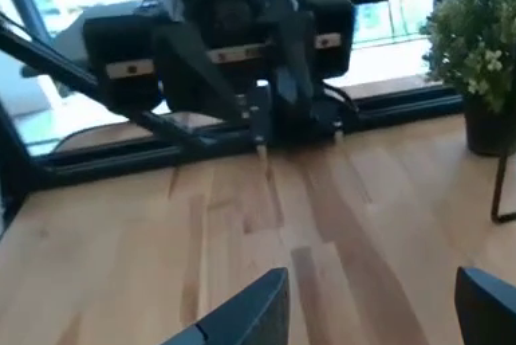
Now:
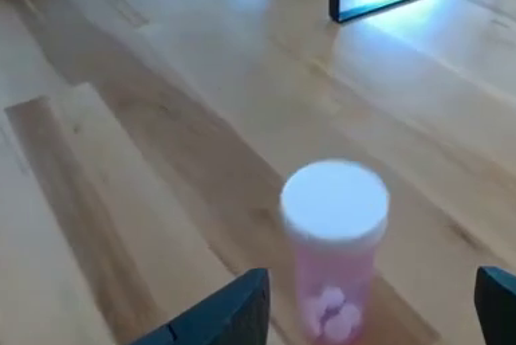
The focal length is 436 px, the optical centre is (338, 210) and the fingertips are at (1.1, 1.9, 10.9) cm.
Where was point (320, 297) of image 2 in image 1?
out of view
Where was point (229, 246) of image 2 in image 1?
out of view
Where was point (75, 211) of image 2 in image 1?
[317, 334]
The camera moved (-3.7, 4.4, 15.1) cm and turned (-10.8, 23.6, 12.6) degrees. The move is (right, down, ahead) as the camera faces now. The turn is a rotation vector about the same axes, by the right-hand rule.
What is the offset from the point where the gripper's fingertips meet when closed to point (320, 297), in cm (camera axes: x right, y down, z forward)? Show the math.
Same point in image 1: out of view, so can't triangulate
Estimated depth ~ 12.4 cm
Right of the camera = (x - centre x) * depth / focal length = (320 - 338) * 12.4 / 436 = -0.5 cm
Down from the camera = (y - centre y) * depth / focal length = (297 - 210) * 12.4 / 436 = 2.5 cm
Offset = (right, down, depth) - fingertips = (-0.5, 2.5, 12.4) - (1.1, 1.9, 10.9) = (-1.6, 0.6, 1.5) cm
Would the fingertips close on that exact spot? maybe
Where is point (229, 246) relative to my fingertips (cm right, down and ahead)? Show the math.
Same point in image 1: out of view, so can't triangulate
Estimated depth ~ 17.1 cm
Right of the camera = (x - centre x) * depth / focal length = (229 - 338) * 17.1 / 436 = -4.3 cm
Down from the camera = (y - centre y) * depth / focal length = (246 - 210) * 17.1 / 436 = 1.4 cm
Offset = (right, down, depth) - fingertips = (-4.3, 1.4, 17.1) - (1.1, 1.9, 10.9) = (-5.4, -0.5, 6.2) cm
Would the fingertips close on that exact spot? no
